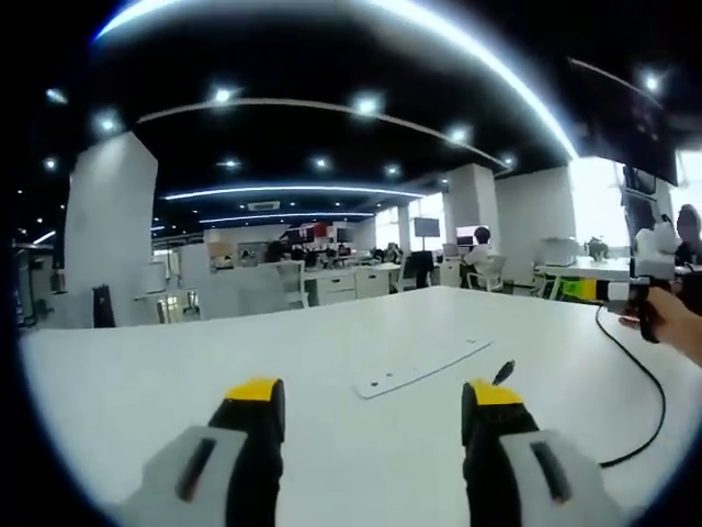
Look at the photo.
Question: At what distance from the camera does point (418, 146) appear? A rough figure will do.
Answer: approx. 362 cm

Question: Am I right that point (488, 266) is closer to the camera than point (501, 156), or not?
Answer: yes

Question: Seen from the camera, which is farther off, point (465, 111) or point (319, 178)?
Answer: point (319, 178)

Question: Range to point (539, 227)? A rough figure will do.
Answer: approx. 389 cm

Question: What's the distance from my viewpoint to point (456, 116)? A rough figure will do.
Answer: approx. 254 cm

